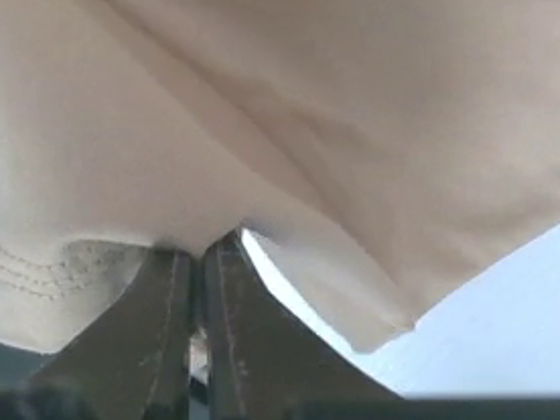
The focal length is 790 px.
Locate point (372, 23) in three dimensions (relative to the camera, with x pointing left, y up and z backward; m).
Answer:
(-0.027, 0.055, -0.234)

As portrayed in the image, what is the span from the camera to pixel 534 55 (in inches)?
9.32

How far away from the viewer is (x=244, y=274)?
116 mm

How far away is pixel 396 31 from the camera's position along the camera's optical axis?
23.5 centimetres

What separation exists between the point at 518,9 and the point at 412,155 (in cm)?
5.3

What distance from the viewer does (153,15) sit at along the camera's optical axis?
225 mm

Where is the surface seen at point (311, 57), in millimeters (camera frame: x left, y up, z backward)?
(-9, 46, -238)

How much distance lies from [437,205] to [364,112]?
0.128ft

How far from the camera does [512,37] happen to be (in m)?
0.23

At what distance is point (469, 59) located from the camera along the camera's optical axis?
23.8 cm

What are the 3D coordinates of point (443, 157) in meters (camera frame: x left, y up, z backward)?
(-0.050, 0.017, -0.250)

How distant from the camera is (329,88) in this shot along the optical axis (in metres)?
0.24

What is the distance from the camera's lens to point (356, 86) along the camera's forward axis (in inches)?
9.52

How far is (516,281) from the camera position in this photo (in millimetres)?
284

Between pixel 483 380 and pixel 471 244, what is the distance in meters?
0.07

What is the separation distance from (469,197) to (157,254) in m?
0.15
